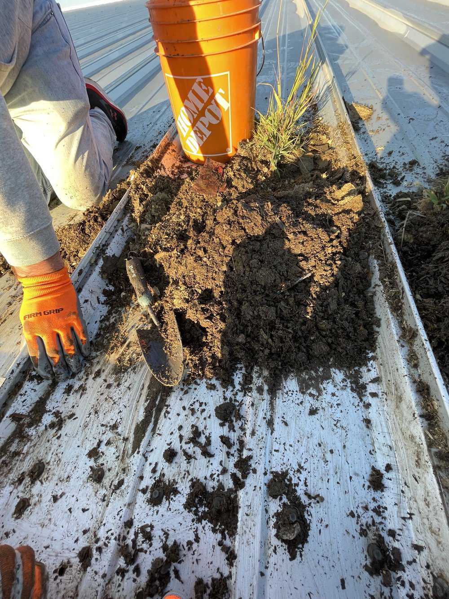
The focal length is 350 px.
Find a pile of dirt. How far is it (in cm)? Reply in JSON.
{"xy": [261, 263], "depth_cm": 63.6}
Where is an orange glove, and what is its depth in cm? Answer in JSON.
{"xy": [53, 324], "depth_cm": 61.7}
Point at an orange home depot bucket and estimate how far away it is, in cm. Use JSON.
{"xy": [212, 91], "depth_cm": 82.0}
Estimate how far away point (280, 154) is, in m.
0.874
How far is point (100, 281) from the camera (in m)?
0.728
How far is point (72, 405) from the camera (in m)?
0.596
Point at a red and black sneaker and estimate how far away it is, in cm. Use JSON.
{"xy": [107, 108], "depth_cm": 106.6}
